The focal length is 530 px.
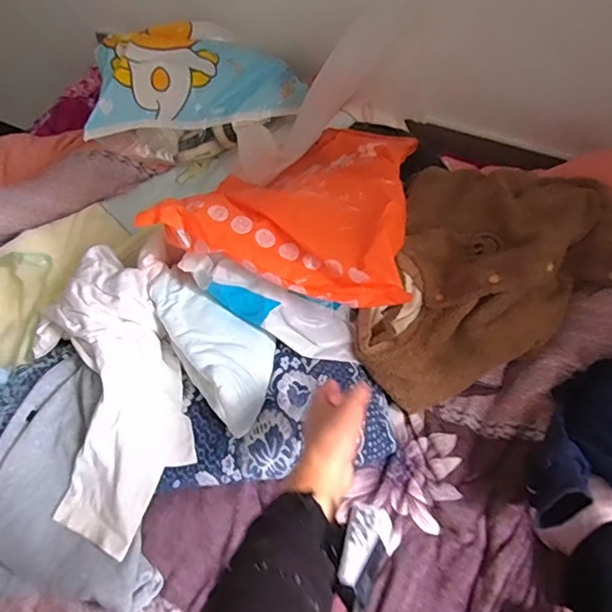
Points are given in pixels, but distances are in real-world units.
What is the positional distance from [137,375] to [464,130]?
0.740m

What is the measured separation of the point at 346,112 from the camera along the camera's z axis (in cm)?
103.0

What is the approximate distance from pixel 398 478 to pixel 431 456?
5.3 centimetres

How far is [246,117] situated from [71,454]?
65.2cm

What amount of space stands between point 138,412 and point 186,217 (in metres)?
0.255

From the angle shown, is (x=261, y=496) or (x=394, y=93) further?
(x=394, y=93)

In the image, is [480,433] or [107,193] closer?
[480,433]

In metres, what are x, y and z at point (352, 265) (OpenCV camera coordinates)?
(0.059, -0.052, 0.674)

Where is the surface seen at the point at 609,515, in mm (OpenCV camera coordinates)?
(348, 240, 610)

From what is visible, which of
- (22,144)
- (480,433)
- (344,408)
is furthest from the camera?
(22,144)

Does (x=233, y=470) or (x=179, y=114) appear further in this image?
(x=179, y=114)

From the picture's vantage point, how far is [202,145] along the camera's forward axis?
100.0 cm

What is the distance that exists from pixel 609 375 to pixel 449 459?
22.1cm

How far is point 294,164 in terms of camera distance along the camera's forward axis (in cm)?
91.7

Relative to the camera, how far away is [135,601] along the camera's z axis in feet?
1.988

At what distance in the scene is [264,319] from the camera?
2.426 feet

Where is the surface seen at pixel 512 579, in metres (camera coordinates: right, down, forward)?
(0.237, 0.315, 0.614)

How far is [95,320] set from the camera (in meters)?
0.734

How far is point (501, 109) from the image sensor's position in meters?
0.949

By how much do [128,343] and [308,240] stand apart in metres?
0.282

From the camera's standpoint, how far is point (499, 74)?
0.905 meters

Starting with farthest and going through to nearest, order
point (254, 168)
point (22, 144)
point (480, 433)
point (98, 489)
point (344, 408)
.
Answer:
1. point (22, 144)
2. point (254, 168)
3. point (480, 433)
4. point (98, 489)
5. point (344, 408)

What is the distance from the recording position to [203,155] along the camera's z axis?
3.303 feet
